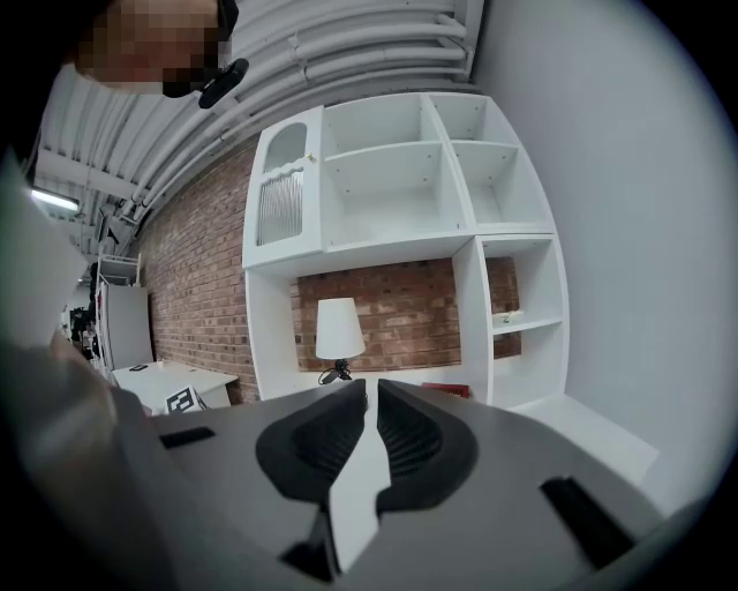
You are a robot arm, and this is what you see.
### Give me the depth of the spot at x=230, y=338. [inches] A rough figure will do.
35 in

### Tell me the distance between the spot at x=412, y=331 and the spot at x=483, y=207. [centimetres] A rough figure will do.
63 cm

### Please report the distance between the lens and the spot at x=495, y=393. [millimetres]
549 mm

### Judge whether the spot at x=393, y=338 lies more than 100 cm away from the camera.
no

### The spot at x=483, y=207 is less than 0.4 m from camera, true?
no

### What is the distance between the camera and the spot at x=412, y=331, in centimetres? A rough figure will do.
73 cm

